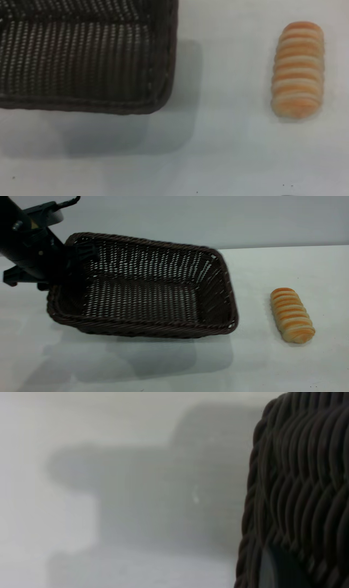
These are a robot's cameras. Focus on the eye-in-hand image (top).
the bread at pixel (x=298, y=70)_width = 0.065 m
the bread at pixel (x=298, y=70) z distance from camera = 0.476 m
